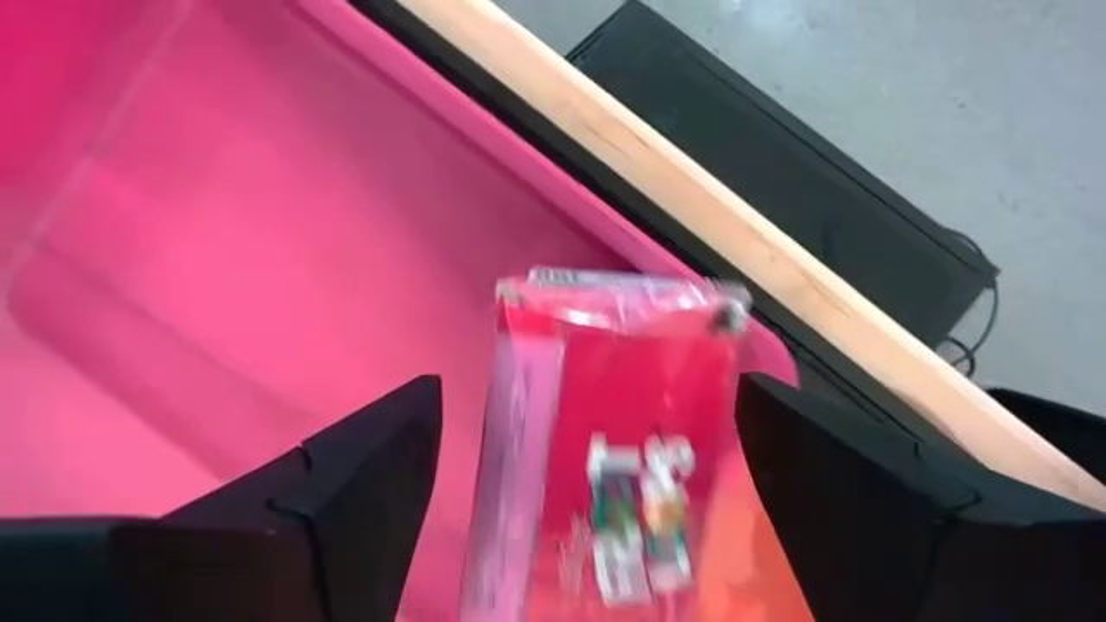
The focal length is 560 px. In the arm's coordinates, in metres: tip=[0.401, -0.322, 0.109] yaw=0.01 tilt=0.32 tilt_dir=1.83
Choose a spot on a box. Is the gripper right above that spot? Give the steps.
Box: pixel (626, 431)
Going straight down, the gripper lands at: (602, 404)
Offset right in the image ≈ 0.004 m
Offset up in the image ≈ 0.000 m
Image right, in the arm's axes = (cos(yaw), sin(yaw)) = (cos(0.01), sin(0.01)) = (1.000, 0.010)
Image up, in the arm's axes = (-sin(yaw), cos(yaw)) = (-0.010, 1.000)
Move = offset right × image right + offset up × image up = 0.004 × (1.000, 0.010) + 0.000 × (-0.010, 1.000) = (0.004, 0.000) m
Goal = tip + move = (0.401, -0.322) + (0.004, 0.000) = (0.405, -0.322) m
Length of the move = √(0.004² + 0.000²) = 0.004 m
Lined up (within 0.02 m)? 0.004 < 0.02, so yes
